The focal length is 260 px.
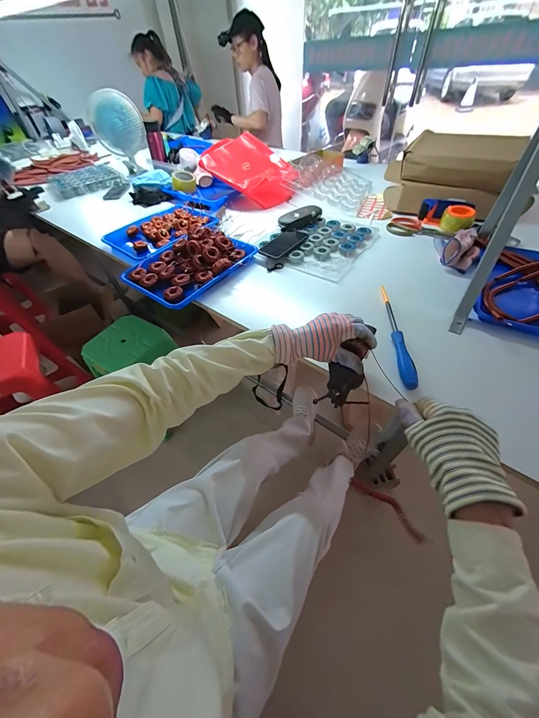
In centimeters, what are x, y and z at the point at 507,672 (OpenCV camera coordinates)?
(17.2, 22.6, 19.1)

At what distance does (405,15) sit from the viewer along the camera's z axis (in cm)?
172.1

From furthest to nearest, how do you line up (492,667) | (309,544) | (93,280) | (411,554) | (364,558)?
(93,280) → (364,558) → (411,554) → (309,544) → (492,667)

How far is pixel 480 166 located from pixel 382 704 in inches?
53.92

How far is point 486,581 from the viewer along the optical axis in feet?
0.72

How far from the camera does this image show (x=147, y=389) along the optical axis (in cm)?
33.2

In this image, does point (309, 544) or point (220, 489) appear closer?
point (309, 544)

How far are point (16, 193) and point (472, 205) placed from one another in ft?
5.49

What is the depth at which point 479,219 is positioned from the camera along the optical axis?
80.2cm

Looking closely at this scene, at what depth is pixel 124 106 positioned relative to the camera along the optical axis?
3.638ft

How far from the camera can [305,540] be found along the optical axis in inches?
19.90

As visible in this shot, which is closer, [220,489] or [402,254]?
[220,489]

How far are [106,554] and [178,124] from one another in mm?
2847

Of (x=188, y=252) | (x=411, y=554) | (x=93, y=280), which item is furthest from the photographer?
(x=93, y=280)

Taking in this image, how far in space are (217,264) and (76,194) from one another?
1.04 m

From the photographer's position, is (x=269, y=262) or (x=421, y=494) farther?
(x=421, y=494)

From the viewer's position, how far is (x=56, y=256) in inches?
50.78

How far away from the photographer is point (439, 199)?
0.84m

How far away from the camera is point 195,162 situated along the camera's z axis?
119.6 centimetres

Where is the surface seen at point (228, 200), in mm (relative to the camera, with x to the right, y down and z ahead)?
(-160, -614, 1022)

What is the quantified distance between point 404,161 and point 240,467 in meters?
1.05

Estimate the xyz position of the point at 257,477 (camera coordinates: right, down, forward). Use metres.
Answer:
(-0.029, 0.288, 0.646)

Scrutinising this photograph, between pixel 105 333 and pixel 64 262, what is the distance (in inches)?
25.21
